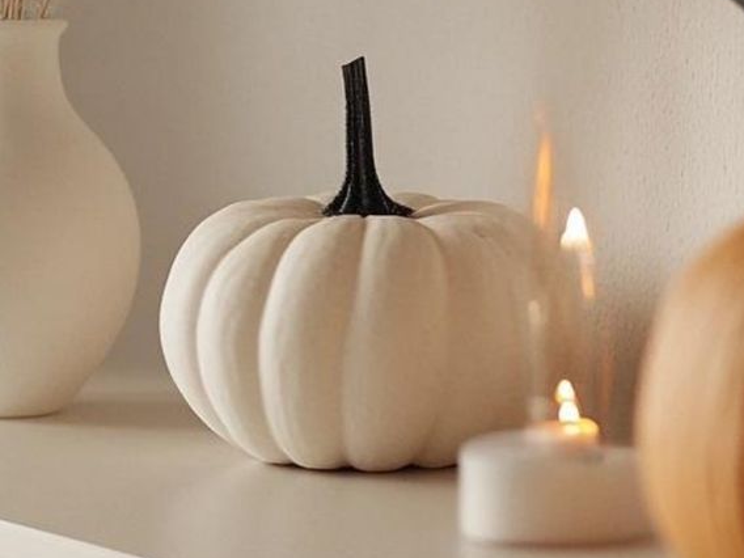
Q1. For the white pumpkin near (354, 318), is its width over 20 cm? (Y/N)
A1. N

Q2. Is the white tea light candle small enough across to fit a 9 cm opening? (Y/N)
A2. Y

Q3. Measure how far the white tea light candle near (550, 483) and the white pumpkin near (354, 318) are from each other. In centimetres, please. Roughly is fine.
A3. 11 cm

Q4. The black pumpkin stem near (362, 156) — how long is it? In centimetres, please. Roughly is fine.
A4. 5 cm

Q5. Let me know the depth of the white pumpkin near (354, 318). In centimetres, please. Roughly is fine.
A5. 90 cm

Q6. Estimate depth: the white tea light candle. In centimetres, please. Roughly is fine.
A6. 82 cm

